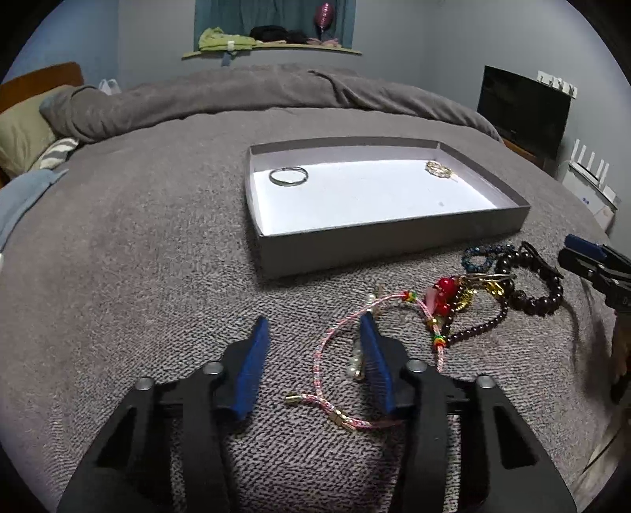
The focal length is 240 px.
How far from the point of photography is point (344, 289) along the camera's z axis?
153mm

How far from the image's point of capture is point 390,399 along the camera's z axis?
0.211ft

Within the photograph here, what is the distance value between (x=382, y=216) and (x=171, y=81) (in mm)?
1163

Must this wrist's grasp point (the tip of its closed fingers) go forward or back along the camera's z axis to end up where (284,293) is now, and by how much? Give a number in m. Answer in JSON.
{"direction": "forward", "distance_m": 0.020}

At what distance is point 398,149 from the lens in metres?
0.313

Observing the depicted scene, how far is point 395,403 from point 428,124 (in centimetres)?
76.4

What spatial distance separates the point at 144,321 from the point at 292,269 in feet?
0.341

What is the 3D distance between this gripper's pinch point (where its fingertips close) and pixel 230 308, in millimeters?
52

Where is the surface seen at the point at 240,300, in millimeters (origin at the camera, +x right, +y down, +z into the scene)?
(-46, 24, 144)

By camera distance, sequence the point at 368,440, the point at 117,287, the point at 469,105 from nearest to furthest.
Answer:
the point at 368,440, the point at 117,287, the point at 469,105

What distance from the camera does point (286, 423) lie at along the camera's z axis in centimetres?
8.8

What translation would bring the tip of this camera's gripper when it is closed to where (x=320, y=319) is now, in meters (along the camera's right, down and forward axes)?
(0.003, -0.002, 0.004)

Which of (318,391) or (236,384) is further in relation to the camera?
(318,391)

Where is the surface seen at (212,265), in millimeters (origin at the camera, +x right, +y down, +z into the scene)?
(-74, 3, 165)

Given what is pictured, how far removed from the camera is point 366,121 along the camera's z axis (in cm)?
51.4

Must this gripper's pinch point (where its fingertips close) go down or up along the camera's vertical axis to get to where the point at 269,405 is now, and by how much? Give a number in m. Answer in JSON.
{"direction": "down", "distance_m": 0.029}

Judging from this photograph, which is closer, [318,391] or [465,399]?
[465,399]

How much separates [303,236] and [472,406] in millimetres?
116

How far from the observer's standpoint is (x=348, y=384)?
10.3 centimetres

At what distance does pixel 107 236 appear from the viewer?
0.183 metres

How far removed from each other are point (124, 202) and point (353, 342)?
0.304 meters

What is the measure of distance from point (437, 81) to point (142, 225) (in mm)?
2512

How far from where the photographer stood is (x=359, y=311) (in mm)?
136

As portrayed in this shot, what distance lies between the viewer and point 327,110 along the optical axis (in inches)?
23.16

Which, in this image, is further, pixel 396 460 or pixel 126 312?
pixel 126 312

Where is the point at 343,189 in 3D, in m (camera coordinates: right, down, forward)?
(0.030, -0.077, 0.250)

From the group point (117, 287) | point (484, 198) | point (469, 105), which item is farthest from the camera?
point (469, 105)
